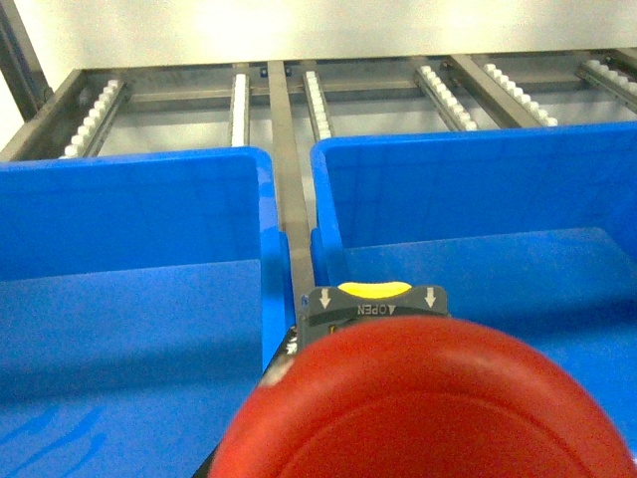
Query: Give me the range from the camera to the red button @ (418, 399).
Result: 6.7 cm
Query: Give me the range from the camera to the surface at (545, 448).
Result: 6.5 cm
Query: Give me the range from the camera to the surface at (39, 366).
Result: 40.8 cm
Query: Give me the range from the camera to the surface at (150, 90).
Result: 93.2 cm
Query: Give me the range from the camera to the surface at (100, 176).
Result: 39.5 cm
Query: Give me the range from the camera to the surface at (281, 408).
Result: 7.2 cm
